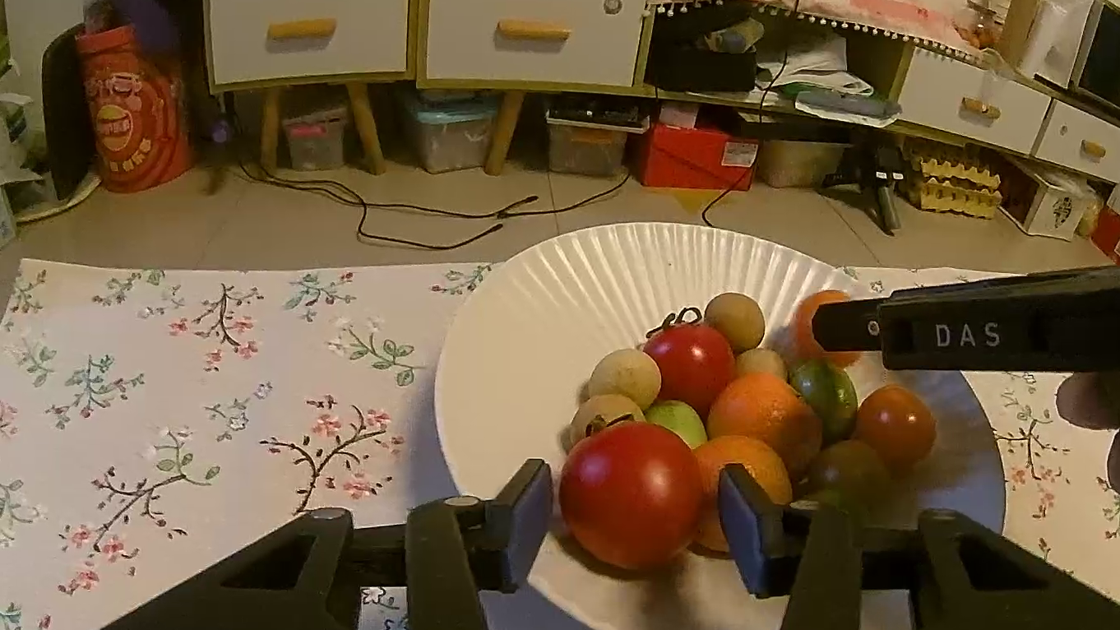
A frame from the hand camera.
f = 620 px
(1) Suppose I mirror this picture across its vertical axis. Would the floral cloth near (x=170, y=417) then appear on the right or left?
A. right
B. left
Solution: A.
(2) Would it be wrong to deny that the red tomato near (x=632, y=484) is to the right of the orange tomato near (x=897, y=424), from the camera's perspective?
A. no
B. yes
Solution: A.
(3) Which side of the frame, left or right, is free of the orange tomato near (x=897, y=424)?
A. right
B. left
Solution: B.
